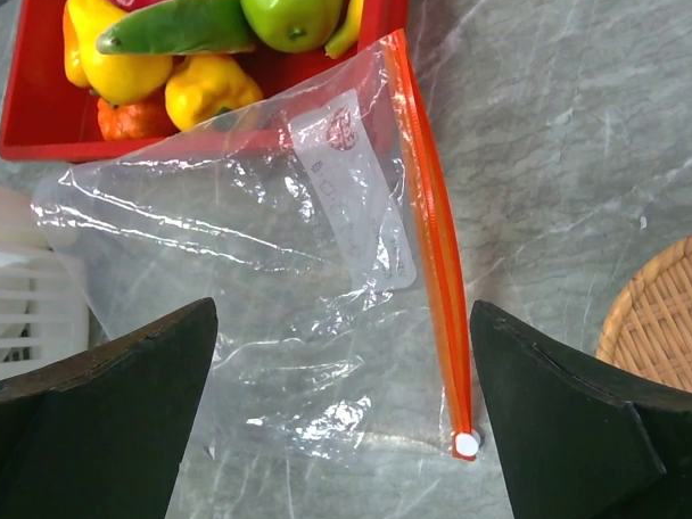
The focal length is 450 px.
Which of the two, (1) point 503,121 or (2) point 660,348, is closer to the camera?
(2) point 660,348

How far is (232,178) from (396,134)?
214mm

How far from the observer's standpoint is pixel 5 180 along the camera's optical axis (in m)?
0.615

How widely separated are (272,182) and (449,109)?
0.162 m

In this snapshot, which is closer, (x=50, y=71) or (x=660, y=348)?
(x=660, y=348)

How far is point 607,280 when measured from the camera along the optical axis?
0.874ft

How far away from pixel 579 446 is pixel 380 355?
258 millimetres

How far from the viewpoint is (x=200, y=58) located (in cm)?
35.8

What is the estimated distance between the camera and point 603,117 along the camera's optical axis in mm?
277

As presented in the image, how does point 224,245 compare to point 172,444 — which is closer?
point 172,444

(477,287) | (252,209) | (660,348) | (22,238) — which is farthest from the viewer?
(22,238)

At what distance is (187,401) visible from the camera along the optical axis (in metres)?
0.129

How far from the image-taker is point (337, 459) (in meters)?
0.338

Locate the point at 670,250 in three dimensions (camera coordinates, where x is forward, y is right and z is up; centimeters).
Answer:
(23.3, 17.4, 0.5)

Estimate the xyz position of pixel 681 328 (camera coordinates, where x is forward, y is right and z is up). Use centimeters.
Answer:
(23.6, 18.2, -3.7)

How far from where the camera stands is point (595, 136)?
0.278 m

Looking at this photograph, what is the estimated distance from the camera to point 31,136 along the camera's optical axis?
48.9cm

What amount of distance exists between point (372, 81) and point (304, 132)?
57mm

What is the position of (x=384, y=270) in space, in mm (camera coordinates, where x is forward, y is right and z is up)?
(337, 29, -8)

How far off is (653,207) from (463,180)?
0.384ft

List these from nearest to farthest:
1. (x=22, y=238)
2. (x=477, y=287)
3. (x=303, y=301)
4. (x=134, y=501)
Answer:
(x=134, y=501) → (x=477, y=287) → (x=303, y=301) → (x=22, y=238)

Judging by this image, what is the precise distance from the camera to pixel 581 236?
0.276m

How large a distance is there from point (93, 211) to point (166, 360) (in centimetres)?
47.3
